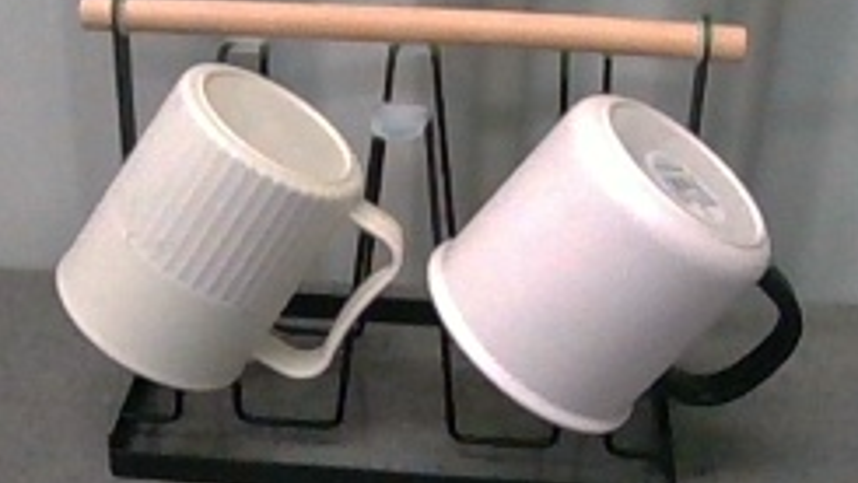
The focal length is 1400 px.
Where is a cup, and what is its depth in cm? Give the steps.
Position in the image: (239, 176)
Opposite edges: (152, 380), (325, 121)
Size in the image = √((325 − 152)² + (380 − 121)²) = 311 px
Actual size ≈ 11.5 cm
Depth = focal length × actual size ÷ size in the image = 1400 × 11.5 ÷ 311 = 51.8 cm
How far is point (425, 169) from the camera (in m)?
0.533
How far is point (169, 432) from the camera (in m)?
0.583
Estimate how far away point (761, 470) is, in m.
0.570
